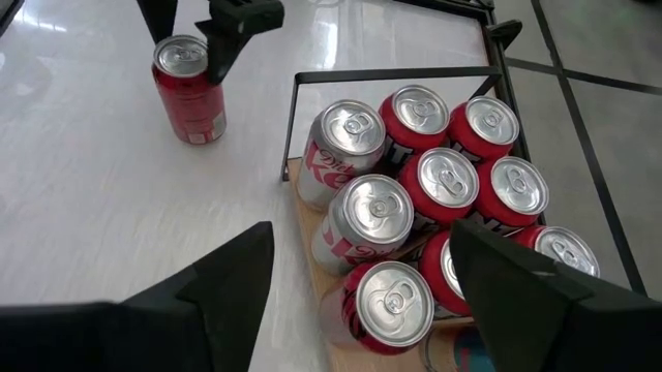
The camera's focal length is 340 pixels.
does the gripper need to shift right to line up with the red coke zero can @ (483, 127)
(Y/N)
Y
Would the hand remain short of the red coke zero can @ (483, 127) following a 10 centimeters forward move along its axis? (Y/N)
Y
